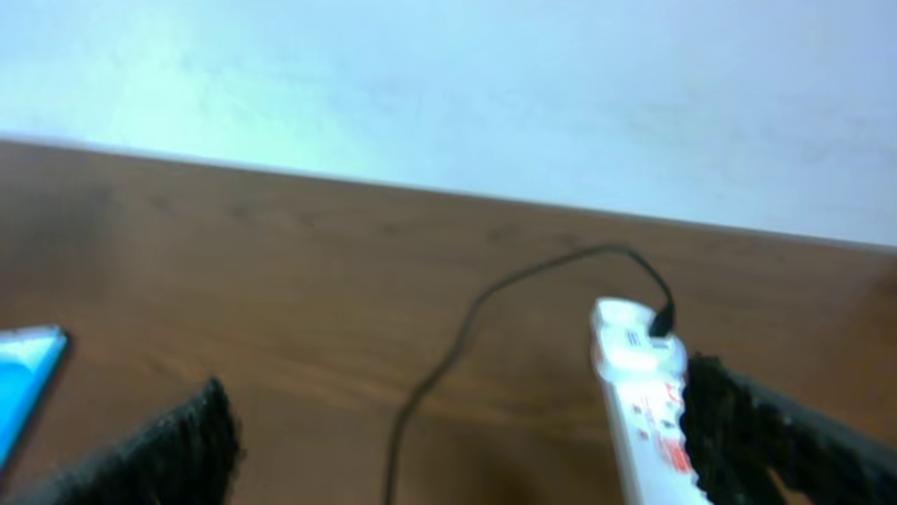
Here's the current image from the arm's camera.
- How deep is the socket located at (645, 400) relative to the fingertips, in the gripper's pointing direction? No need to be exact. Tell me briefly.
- About 216 millimeters, forward only.
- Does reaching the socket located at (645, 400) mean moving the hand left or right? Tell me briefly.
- My answer: right.
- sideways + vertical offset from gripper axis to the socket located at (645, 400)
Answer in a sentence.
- Move the gripper 163 millimeters right and 195 millimeters down.
